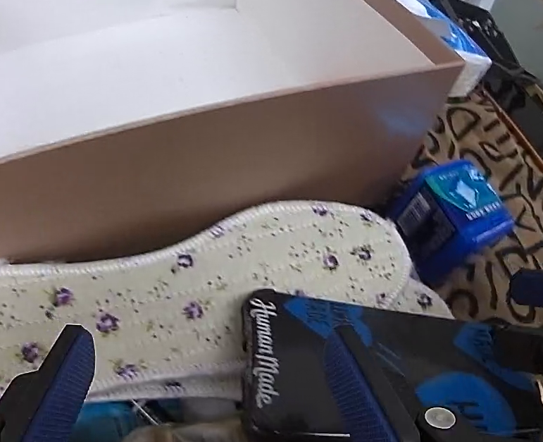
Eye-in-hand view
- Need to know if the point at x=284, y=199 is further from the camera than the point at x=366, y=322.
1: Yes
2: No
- 1
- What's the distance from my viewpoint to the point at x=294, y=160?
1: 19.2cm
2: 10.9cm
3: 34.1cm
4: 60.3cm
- 1
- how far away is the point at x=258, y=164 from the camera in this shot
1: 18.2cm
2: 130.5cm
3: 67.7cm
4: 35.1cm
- 1
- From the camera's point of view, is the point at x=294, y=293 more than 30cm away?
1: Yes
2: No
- 2
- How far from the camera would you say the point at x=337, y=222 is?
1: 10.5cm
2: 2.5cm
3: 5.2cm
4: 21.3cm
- 4
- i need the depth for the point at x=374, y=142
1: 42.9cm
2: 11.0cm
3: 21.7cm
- 3
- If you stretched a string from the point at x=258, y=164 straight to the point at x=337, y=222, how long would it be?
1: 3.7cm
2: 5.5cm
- 2
